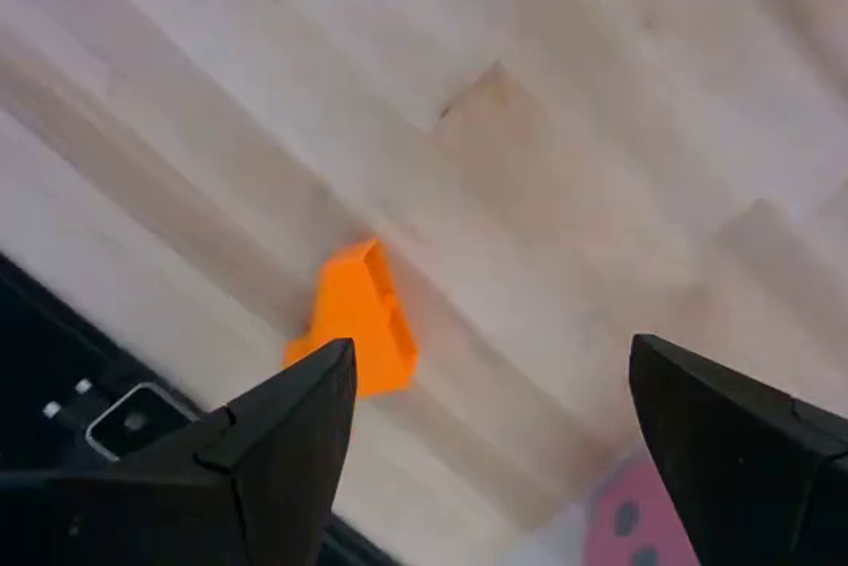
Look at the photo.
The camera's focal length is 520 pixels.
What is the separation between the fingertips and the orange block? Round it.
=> 12 cm.
